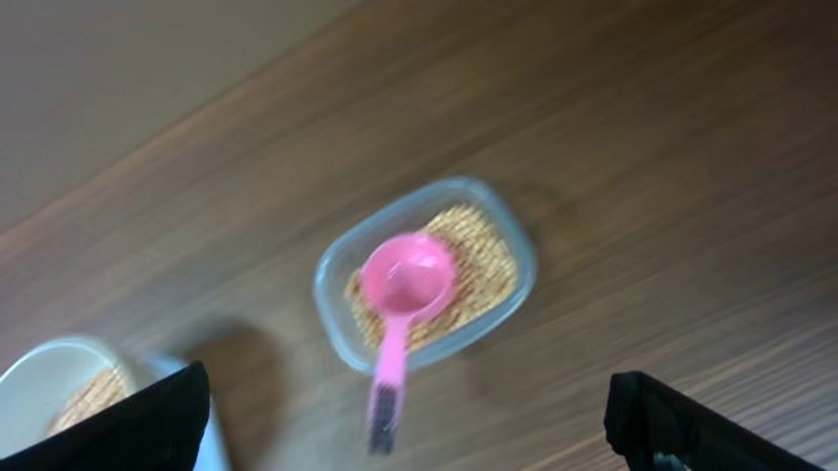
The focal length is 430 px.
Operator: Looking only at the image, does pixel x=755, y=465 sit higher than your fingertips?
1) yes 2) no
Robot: 2) no
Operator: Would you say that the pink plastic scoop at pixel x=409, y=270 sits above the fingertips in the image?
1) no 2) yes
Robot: 2) yes
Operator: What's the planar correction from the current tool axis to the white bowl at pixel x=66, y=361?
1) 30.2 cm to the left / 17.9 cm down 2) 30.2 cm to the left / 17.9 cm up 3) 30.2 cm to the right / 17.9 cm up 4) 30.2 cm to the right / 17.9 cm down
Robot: 1) 30.2 cm to the left / 17.9 cm down
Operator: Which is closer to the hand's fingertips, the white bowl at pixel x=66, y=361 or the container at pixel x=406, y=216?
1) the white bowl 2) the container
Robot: 2) the container
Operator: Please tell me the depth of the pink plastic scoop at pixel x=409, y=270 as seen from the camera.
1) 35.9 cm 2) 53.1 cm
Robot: 1) 35.9 cm
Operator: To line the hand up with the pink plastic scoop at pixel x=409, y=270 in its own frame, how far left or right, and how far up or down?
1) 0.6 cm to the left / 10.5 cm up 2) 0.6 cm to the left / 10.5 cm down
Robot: 2) 0.6 cm to the left / 10.5 cm down
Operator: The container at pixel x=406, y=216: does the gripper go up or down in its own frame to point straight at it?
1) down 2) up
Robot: 1) down
